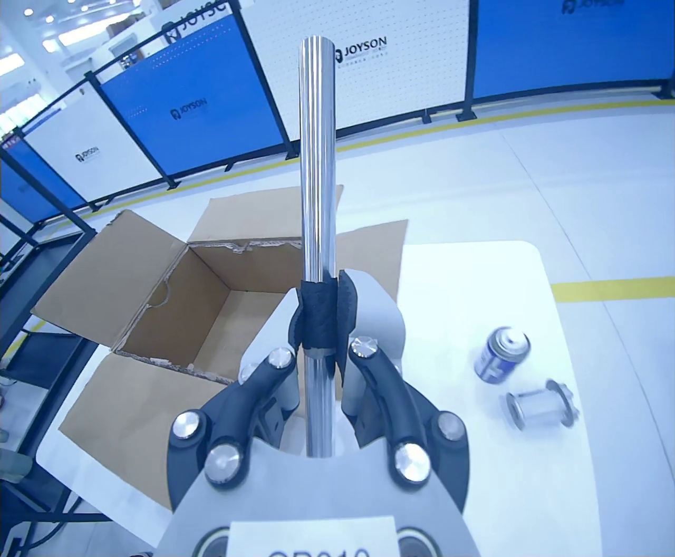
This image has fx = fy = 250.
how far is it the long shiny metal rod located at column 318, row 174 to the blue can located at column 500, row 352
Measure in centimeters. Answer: around 29.3 cm
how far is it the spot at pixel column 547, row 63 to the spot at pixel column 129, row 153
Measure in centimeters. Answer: around 365.2 cm
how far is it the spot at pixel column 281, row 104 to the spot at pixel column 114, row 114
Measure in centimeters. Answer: around 154.3 cm
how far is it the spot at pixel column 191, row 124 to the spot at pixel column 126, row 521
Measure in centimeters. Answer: around 273.6 cm
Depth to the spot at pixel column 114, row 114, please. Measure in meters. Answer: around 2.157 m
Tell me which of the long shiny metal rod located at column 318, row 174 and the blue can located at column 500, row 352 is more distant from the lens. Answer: the blue can
